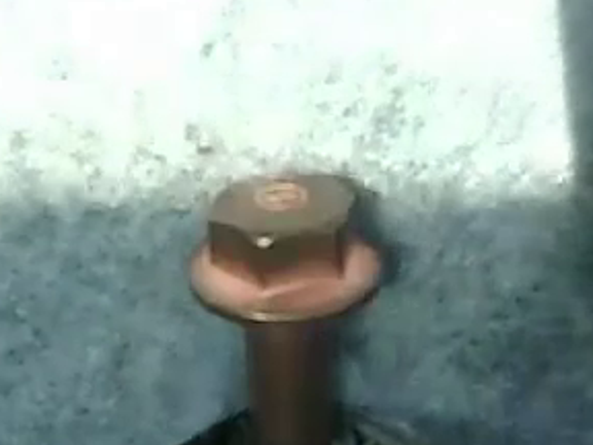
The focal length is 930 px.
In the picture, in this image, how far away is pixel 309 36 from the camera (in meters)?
0.10

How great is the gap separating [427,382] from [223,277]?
0.03 meters

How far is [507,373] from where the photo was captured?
0.11 meters

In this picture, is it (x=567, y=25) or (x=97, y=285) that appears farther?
(x=97, y=285)

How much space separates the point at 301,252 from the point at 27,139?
0.03 metres

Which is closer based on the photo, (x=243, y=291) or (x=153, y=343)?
(x=243, y=291)

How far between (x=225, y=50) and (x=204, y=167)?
1.4cm

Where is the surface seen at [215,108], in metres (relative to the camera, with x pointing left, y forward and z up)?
(0.009, 0.100, 0.012)

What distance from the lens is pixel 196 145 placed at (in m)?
0.10

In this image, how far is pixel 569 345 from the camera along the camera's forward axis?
0.11m

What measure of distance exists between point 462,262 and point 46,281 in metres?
0.05

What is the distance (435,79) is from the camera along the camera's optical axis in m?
0.10

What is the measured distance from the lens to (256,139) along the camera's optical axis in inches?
3.98

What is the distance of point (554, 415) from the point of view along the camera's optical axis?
0.12 metres

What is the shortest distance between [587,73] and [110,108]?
0.05 meters

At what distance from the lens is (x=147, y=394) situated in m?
0.12

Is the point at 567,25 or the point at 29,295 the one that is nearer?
the point at 567,25

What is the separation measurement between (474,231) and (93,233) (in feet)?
0.14

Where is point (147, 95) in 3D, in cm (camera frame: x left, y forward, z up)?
(1.6, 10.0, 1.3)

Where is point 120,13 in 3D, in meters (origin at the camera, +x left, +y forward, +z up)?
(0.018, 0.096, 0.021)

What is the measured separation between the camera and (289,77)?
0.319ft
